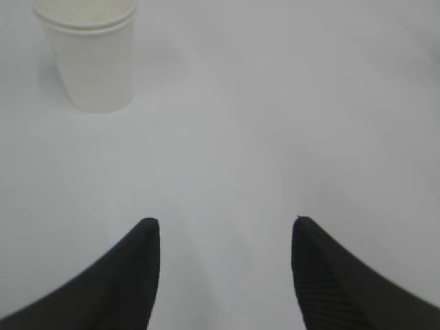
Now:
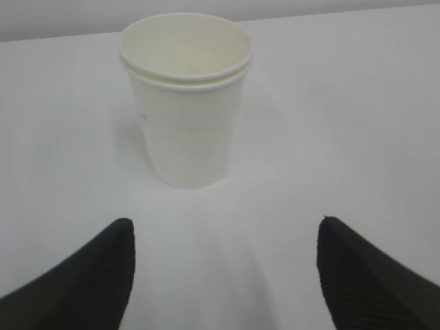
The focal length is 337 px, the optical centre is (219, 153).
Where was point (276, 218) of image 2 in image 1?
[167, 135]
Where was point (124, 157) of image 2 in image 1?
[50, 91]
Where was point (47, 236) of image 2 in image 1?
out of view
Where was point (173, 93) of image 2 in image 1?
[75, 39]
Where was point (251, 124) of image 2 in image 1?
[160, 67]
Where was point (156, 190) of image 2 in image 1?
[77, 116]
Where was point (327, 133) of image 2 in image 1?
[218, 75]
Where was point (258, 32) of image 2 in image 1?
out of view
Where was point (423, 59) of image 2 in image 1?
[312, 16]
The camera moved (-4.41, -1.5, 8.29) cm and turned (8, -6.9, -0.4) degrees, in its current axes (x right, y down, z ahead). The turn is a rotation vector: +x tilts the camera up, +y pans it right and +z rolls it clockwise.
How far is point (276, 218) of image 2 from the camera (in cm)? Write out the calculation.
In image 1: (167, 135)
Lens distortion: small
Corrected for the turn = (167, 135) rotated by (-8, 6.9, 0.4) degrees = (208, 182)
Parallax in x = 208 - 276 = -68 px
Pixels from centre = 208 - 219 = -11 px
Depth = (focal length * move right - pixels from centre * move ahead) / parallax = (337 * (-4.41) - (-11) * 8.29) / (-68) = (-1486.17 - (-91.19)) / (-68) = -1394.98 / (-68) = 20.5 cm
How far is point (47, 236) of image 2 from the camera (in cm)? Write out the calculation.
In image 1: out of view, so can't triangulate
Depth: about 19.0 cm
